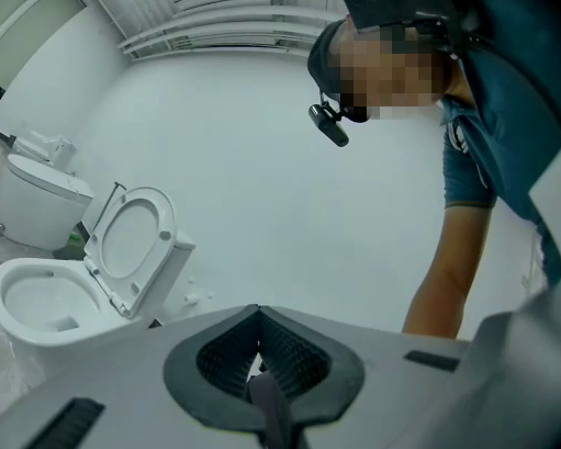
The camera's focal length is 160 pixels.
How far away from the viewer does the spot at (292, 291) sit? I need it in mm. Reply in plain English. The estimated depth of the spot at (292, 291) from the camera is 815 mm.
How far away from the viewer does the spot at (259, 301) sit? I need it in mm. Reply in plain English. The estimated depth of the spot at (259, 301) from the camera is 806 mm.
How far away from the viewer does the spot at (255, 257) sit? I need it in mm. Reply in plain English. The estimated depth of the spot at (255, 257) from the camera is 858 mm.
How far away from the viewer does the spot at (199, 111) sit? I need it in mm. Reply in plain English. The estimated depth of the spot at (199, 111) from the camera is 1131 mm.
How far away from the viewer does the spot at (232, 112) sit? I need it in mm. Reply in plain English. The estimated depth of the spot at (232, 112) from the camera is 1105 mm.
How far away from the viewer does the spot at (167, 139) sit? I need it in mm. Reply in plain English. The estimated depth of the spot at (167, 139) from the camera is 1074 mm.
